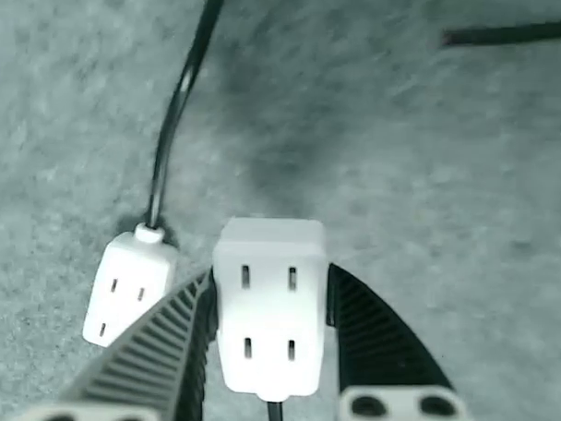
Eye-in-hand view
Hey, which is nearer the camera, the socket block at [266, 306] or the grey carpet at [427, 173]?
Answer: the socket block
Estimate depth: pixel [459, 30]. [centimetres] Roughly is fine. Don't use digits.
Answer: fifteen centimetres
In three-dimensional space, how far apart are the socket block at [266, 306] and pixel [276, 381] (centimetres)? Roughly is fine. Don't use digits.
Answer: three centimetres
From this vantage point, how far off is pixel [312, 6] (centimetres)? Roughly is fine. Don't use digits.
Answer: fifteen centimetres
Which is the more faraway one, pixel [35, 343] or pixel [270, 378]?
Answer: pixel [35, 343]
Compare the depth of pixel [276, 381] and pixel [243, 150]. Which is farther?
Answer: pixel [243, 150]
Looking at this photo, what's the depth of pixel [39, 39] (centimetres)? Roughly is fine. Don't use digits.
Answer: sixteen centimetres
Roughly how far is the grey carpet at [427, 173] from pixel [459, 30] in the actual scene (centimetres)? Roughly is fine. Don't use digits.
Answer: five centimetres
